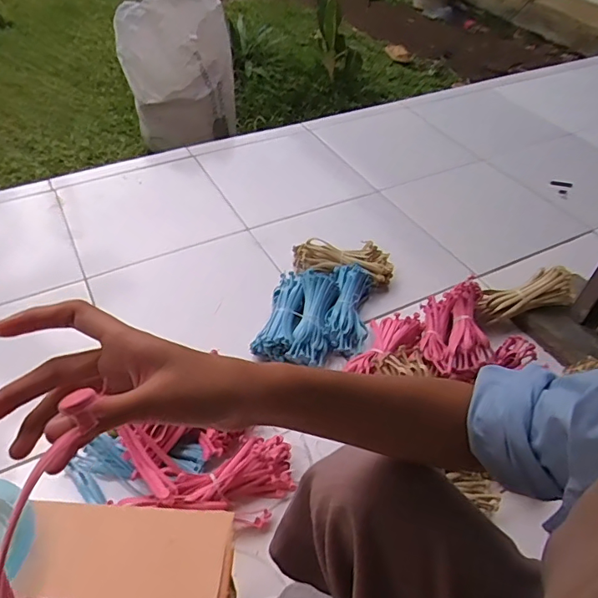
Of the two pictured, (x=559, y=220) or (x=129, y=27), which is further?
(x=129, y=27)

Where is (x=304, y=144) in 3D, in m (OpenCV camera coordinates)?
(0.017, -0.474, 1.515)

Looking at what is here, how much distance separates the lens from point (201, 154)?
1421 mm

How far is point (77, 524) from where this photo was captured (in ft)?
1.55

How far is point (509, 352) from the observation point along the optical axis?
2.872 ft

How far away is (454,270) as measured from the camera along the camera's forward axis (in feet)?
4.85

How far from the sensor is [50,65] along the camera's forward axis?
2.33 meters

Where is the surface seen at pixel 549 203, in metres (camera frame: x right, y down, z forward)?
(0.656, -0.251, 1.299)

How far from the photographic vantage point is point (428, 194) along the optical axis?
128.7 cm

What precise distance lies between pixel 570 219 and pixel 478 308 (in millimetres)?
549

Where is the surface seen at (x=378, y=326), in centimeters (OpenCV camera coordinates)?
(15.5, 5.3, 96.1)

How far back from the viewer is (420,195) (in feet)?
4.23

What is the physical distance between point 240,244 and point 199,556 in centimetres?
80.5

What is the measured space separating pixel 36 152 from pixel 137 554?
5.953 feet

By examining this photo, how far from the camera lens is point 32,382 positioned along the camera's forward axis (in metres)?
0.27

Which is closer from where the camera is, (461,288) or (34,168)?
(461,288)

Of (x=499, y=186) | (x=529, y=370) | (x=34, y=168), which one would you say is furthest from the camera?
(x=34, y=168)

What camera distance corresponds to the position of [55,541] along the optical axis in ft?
1.50

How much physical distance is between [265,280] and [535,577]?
0.94 m

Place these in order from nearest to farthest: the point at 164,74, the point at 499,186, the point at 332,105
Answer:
the point at 499,186 < the point at 164,74 < the point at 332,105

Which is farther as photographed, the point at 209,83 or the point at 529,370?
the point at 209,83

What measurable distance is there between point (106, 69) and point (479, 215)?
1925mm

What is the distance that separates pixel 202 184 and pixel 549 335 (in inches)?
36.35
